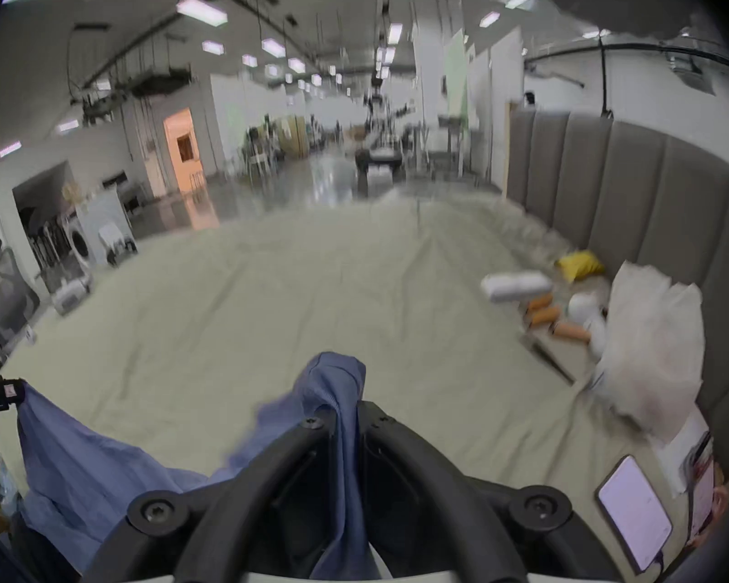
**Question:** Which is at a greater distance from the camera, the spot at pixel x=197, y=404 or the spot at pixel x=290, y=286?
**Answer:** spot at pixel x=290, y=286

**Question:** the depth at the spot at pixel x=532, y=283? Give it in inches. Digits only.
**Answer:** 16.8

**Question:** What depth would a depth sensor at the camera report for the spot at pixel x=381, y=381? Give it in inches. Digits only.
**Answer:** 12.4

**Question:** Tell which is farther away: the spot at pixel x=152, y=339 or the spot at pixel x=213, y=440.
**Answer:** spot at pixel x=152, y=339

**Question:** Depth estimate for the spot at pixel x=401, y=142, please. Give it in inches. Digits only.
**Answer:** 156.3

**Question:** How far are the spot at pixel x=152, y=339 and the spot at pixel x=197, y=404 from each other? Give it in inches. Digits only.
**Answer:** 9.0

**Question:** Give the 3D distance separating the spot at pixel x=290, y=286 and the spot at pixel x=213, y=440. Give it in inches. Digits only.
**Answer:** 12.8

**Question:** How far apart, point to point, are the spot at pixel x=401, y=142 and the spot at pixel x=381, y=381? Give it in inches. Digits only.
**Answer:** 179.9

